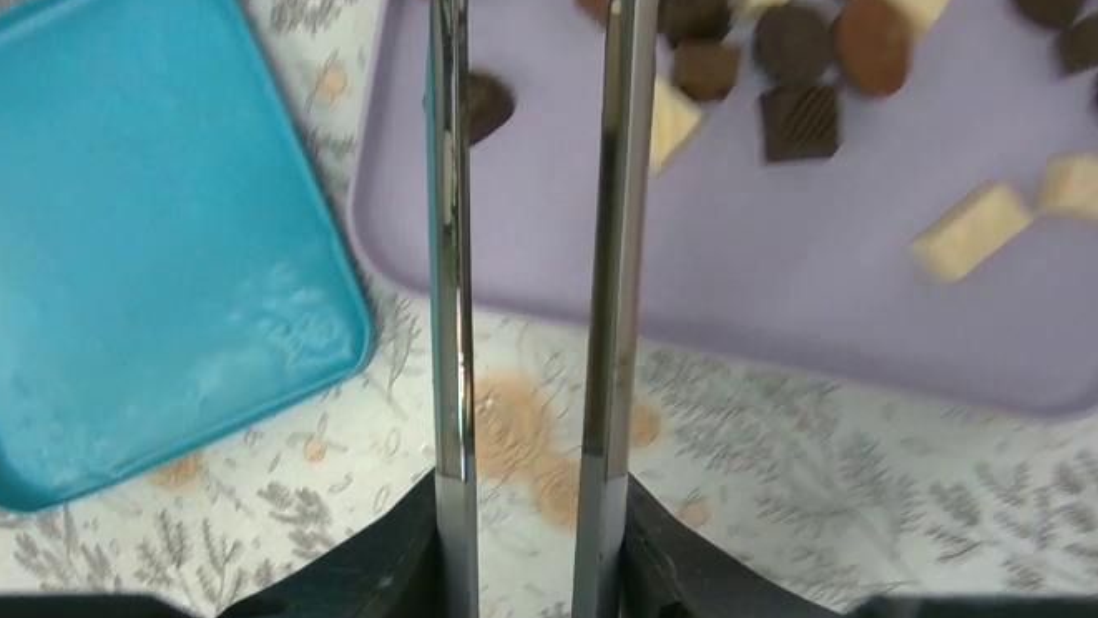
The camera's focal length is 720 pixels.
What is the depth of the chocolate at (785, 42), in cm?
25.6
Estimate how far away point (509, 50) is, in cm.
27.6
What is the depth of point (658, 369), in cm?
28.9
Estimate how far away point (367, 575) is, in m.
0.085
